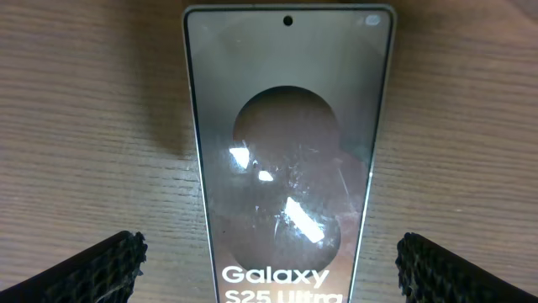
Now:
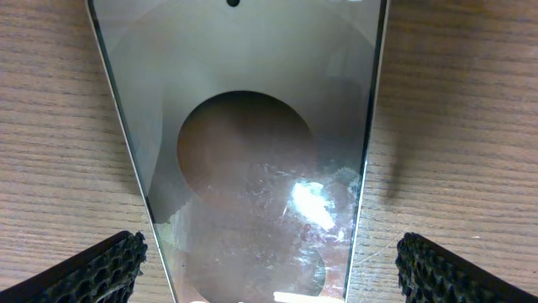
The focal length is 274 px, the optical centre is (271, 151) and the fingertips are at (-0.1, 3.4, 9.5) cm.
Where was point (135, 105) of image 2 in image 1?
[206, 95]
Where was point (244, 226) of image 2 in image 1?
[278, 195]
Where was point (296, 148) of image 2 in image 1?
[324, 131]
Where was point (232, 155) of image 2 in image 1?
[275, 136]
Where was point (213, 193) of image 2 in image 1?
[256, 166]
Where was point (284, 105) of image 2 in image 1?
[318, 98]
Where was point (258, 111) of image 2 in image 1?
[298, 102]
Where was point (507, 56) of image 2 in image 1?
[475, 67]
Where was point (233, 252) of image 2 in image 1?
[267, 218]
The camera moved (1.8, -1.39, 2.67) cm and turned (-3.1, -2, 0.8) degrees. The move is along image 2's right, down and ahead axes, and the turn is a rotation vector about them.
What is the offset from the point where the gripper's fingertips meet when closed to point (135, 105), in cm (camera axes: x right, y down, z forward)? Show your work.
Match in image 1: (206, 95)
Lens distortion: small
With the camera's turn undone = (206, 95) rotated by (3.1, 2, -0.8) degrees = (214, 81)
Disparity in x = 214 - 135 = 79 px
Pixels from centre = 214 - 271 = -57 px
Depth = (focal length * move right - pixels from centre * move ahead) / disparity = (274 * 1.8 - (-57) * 2.67) / 79 = (493.2 - (-152.19)) / 79 = 645.39 / 79 = 8.2 cm
Right of the camera = (x - centre x) * depth / focal length = (135 - 271) * 8.2 / 274 = -4.1 cm
Down from the camera = (y - centre y) * depth / focal length = (105 - 151) * 8.2 / 274 = -1.4 cm
Offset = (right, down, depth) - fingertips = (-4.1, -1.4, 8.2) - (-0.1, 3.4, 9.5) = (-4.0, -4.8, -1.3) cm
Between the fingers? no
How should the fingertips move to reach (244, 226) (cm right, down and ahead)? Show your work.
Match in image 1: (278, 195)
Lens distortion: small
With the camera's turn undone = (278, 195) rotated by (3.1, 2, -0.8) degrees = (288, 180)
Disparity in y = 180 - 226 = -46 px
Pixels from centre = 180 - 151 = 29 px
Depth = (focal length * move down - pixels from centre * move ahead) / disparity = (274 * (-1.39) - 29 * 2.67) / (-46) = (-380.86 - 77.43) / (-46) = -458.29 / (-46) = 10.0 cm
Right of the camera = (x - centre x) * depth / focal length = (244 - 271) * 10.0 / 274 = -1.0 cm
Down from the camera = (y - centre y) * depth / focal length = (226 - 151) * 10.0 / 274 = 2.7 cm
Offset = (right, down, depth) - fingertips = (-1.0, 2.7, 10.0) - (-0.1, 3.4, 9.5) = (-0.9, -0.7, 0.5) cm
Between the fingers? maybe
